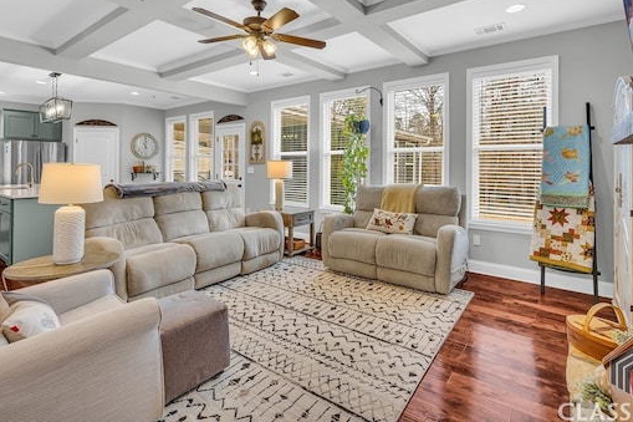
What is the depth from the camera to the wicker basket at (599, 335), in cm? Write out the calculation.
Edges: (566, 328), (626, 328)
Physical span across the line of sight ≈ 30.8 cm
Span in pixels = 626 - 566 = 60 px
Focal length ≈ 350 px
Depth = focal length * physical span / span in pixels = 350 * 30.8 / 60 = 179.7 cm
